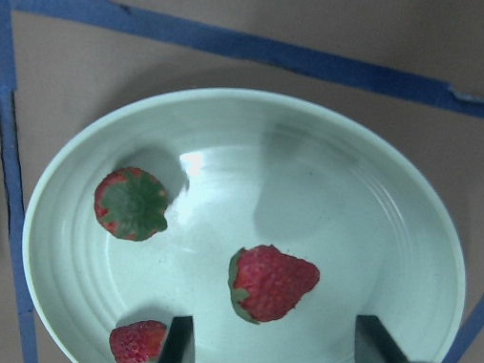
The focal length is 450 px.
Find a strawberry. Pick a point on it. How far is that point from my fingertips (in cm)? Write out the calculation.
Where the fingertips would meet: pixel (275, 336), depth: about 15.9 cm
Strawberry: pixel (270, 281), depth: about 19.7 cm
Ahead = object depth - fingertip depth = 19.7 - 15.9 = 3.8 cm
Right of the fingertips: about 0.1 cm
Down from the fingertips: about -1.5 cm
Distance = sqrt(ahead^2 + right^2 + down^2) = sqrt(3.8^2 + 0.1^2 + (-1.5)^2) = 4.1 cm
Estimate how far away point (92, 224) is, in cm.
20.9
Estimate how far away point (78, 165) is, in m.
0.182
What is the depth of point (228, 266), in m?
0.221
